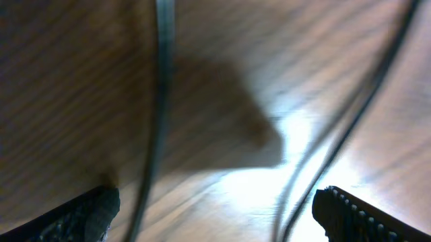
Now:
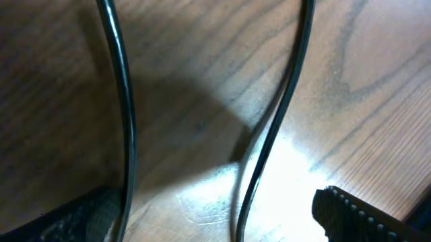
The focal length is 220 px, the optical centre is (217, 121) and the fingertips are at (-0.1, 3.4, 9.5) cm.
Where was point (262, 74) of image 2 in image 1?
[339, 79]
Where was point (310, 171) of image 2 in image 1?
[359, 185]
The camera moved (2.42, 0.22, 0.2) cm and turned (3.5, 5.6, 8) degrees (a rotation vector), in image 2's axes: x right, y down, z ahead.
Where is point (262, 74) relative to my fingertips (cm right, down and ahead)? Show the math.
In image 1: (339, 79)
Lens distortion: small
With the camera's turn undone = (339, 79) rotated by (-3.5, -5.6, -8) degrees = (306, 80)
Disparity in x = 306 − 262 = 44 px
Pixels from centre = 306 − 217 = 89 px
Depth = (focal length × move right − pixels from centre × move ahead) ÷ disparity = (220 × 2.42 − 89 × 0.2) ÷ 44 = (532.4 − 17.8) ÷ 44 = 514.6 ÷ 44 = 11.7 cm
Right of the camera = (x − centre x) × depth ÷ focal length = (262 − 217) × 11.7 ÷ 220 = 2.4 cm
Down from the camera = (y − centre y) × depth ÷ focal length = (74 − 121) × 11.7 ÷ 220 = -2.5 cm
Offset = (right, down, depth) − fingertips = (2.4, -2.5, 11.7) − (-0.1, 3.4, 9.5) = (2.5, -5.9, 2.2) cm
Between the fingers? no
